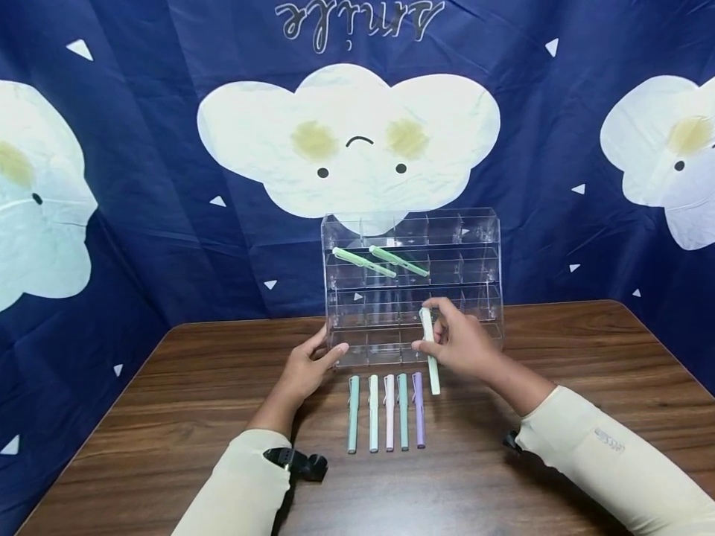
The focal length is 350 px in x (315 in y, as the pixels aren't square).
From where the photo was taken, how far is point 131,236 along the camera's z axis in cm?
69.5

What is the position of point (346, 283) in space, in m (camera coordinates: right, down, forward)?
(-0.020, 0.035, 0.753)

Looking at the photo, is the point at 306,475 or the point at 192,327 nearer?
the point at 306,475

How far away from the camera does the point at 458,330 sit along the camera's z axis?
45.5cm

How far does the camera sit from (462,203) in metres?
0.618

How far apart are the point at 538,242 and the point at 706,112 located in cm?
33.9

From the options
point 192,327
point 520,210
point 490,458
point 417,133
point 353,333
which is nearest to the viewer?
point 490,458

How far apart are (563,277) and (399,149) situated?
470 millimetres

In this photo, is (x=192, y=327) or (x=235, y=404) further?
(x=192, y=327)

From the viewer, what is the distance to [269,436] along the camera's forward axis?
0.484 m

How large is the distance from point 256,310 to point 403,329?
1.067 feet

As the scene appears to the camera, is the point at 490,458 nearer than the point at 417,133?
Yes

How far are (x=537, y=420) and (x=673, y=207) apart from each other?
518 millimetres

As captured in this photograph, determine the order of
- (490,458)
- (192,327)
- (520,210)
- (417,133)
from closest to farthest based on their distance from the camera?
(490,458) < (417,133) < (520,210) < (192,327)

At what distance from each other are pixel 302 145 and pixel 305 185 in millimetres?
74

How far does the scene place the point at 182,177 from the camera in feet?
2.047

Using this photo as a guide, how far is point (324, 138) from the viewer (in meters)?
0.586

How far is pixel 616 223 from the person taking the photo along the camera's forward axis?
2.028 feet

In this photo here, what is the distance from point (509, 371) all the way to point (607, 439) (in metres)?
0.126

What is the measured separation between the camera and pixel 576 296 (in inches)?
29.11

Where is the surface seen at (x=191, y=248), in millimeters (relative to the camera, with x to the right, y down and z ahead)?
(-300, -40, 709)

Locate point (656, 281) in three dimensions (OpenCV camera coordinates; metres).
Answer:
(0.594, 0.031, 0.610)

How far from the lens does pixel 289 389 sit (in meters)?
0.543
